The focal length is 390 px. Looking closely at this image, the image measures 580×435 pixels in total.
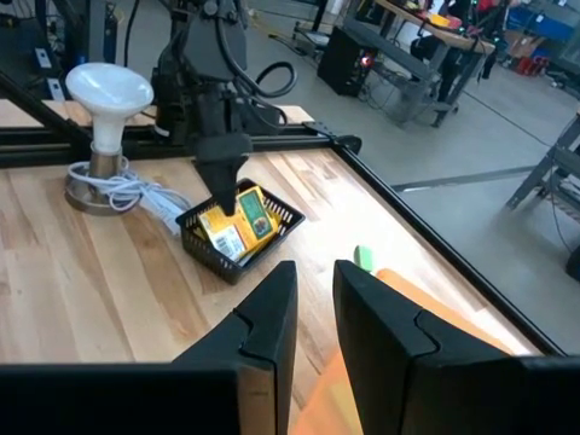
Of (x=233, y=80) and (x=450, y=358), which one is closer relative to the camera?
(x=450, y=358)

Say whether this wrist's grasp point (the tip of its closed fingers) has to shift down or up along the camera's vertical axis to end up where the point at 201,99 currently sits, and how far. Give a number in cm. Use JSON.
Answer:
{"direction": "up", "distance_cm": 15.0}

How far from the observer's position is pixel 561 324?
6.972 ft

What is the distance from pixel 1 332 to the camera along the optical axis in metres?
0.37

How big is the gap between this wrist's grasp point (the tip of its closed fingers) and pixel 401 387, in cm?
4.3

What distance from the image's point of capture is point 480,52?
10.992 ft

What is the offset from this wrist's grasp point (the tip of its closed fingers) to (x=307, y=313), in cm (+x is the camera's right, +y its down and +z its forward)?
(1.3, 10.4, 39.9)

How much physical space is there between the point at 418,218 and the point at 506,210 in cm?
255.8

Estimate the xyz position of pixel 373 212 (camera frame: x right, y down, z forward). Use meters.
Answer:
(0.157, -0.010, 0.746)

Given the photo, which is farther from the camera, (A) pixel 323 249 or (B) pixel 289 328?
(A) pixel 323 249

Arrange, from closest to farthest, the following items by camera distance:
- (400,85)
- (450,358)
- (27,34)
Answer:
(450,358) → (27,34) → (400,85)

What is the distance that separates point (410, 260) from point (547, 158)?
2.70 m

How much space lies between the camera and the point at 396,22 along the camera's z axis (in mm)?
3679

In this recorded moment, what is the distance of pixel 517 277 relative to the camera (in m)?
2.34

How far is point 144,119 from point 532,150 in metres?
4.54

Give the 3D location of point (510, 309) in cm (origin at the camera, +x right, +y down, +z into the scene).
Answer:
(35.1, 14.7, 63.3)

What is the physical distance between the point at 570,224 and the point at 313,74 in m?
2.54

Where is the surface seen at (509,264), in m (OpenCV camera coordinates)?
(1.330, 0.282, 2.414)

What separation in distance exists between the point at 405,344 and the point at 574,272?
3033 millimetres

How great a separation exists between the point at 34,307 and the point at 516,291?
7.905ft

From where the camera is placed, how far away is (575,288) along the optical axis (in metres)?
2.43

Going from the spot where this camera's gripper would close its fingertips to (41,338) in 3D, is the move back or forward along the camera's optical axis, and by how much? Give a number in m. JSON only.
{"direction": "forward", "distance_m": 0.266}

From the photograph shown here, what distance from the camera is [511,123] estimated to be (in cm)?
469.2

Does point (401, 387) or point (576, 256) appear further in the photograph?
point (576, 256)

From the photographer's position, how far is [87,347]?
0.38 metres

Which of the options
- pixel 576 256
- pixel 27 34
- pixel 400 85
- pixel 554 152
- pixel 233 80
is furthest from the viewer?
pixel 400 85

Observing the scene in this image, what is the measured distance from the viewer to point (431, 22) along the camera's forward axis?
10.543ft
